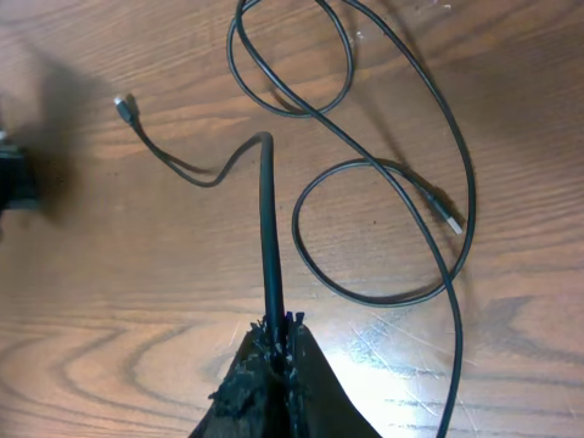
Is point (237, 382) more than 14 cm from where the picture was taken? Nope.
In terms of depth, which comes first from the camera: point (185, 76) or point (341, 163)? Point (341, 163) is in front.
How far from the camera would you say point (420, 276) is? Looks like 30.5 cm.
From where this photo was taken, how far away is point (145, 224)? It's 39.2 cm away.
